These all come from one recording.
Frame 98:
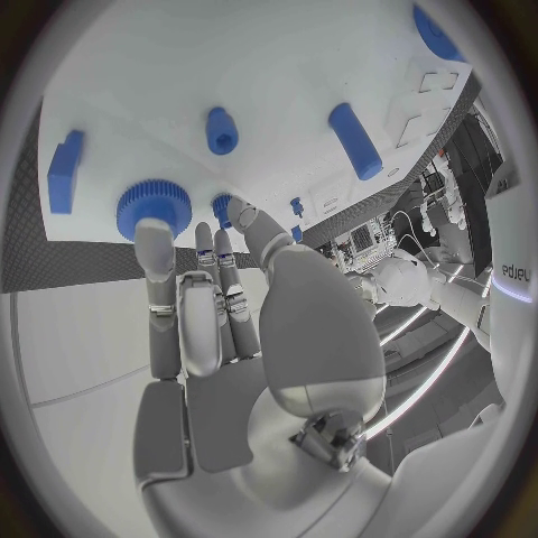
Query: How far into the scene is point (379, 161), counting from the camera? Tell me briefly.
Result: About 2.5 in.
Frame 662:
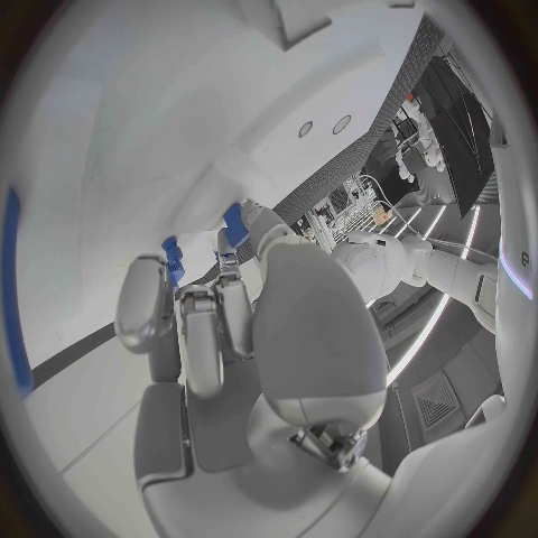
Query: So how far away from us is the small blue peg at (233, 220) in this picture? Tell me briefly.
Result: 5.2 in.
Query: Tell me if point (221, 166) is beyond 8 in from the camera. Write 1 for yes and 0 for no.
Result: 0
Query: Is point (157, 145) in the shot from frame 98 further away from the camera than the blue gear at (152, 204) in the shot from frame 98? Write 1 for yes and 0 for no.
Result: 0
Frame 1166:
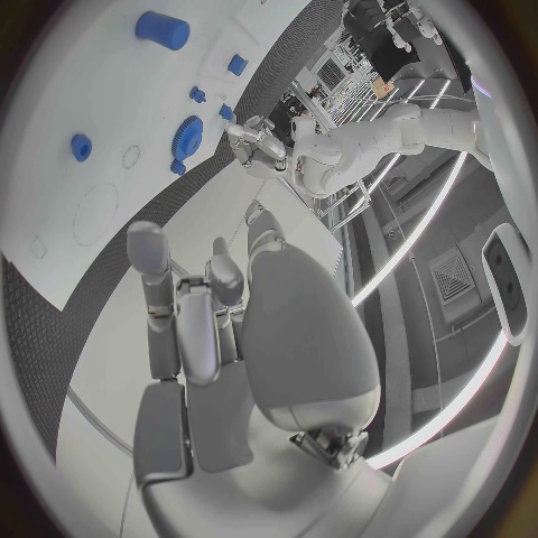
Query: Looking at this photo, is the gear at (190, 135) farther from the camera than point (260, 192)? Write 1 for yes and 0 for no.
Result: 0
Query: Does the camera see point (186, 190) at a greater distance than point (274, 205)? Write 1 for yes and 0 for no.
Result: 0
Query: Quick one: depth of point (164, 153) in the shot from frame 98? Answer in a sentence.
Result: I'd estimate 2.7 in.
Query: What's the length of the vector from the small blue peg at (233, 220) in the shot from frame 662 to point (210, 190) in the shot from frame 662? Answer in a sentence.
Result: My estimate is 1.4 in.
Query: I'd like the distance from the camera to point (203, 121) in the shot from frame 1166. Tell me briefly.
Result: About 7.9 in.
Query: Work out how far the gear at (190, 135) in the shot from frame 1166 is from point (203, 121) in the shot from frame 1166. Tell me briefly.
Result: roughly 1.9 in
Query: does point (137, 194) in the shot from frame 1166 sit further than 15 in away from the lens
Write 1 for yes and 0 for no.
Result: 0
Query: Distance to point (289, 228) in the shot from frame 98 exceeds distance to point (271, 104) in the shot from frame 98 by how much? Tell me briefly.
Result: Approximately 8.8 in.
